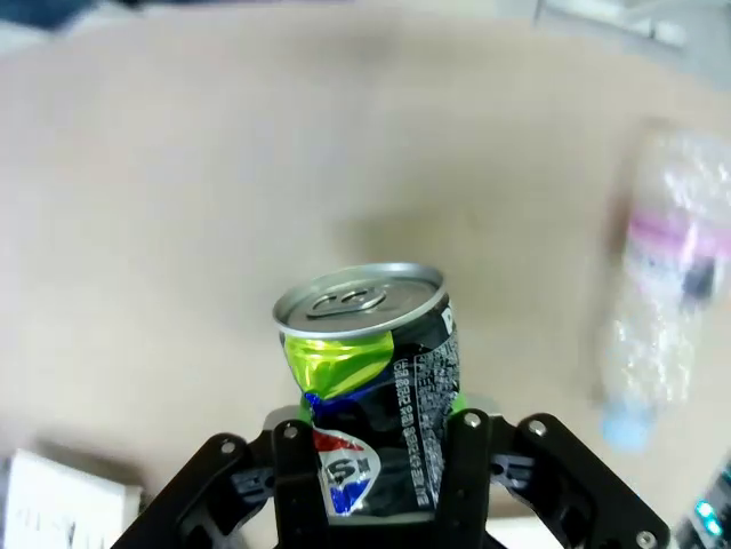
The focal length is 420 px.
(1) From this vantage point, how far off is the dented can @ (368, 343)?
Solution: 110 millimeters
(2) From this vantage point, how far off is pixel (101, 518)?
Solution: 215 millimeters
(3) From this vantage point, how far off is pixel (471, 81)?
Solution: 152 millimeters
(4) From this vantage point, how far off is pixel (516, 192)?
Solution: 169 millimeters
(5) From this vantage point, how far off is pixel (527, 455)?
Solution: 98 millimeters
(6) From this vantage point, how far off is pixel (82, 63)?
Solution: 161 millimeters
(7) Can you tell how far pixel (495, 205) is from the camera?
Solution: 173 millimeters
